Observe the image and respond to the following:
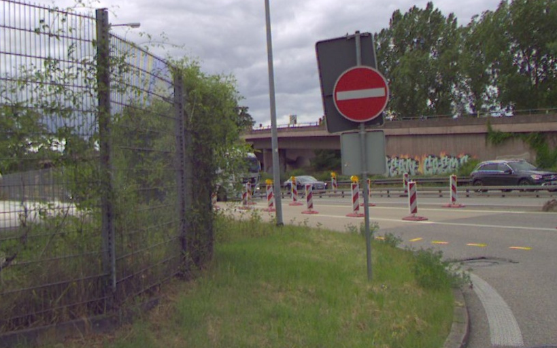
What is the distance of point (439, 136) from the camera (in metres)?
63.9

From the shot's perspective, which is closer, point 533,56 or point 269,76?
point 269,76

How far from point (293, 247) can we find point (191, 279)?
216 inches

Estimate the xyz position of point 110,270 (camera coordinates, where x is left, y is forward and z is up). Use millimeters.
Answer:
(1497, 5857, -830)

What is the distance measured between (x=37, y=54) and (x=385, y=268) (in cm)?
661

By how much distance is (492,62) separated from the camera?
7513 cm

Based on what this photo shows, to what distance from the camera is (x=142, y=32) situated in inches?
226

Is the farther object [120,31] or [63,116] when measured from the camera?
[120,31]

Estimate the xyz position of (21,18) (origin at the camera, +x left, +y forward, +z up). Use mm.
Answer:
(2016, 5043, 1179)

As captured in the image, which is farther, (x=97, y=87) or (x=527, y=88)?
(x=527, y=88)

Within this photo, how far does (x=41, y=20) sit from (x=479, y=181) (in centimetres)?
3380

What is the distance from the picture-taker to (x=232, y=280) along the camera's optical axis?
8.14m

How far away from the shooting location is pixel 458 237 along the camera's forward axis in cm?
1748

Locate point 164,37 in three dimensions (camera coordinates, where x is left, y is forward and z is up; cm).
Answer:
(97, 566, 112)

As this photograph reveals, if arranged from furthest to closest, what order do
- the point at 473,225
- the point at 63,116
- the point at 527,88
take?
the point at 527,88 > the point at 473,225 > the point at 63,116

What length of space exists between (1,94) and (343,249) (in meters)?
9.67

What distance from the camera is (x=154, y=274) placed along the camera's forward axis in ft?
23.4

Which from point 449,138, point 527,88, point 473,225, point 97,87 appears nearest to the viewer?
point 97,87

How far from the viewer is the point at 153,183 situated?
7.01 m

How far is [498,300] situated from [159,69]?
5.32 metres

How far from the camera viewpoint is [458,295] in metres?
9.17

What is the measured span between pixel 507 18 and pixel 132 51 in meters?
75.3

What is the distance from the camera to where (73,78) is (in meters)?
5.68
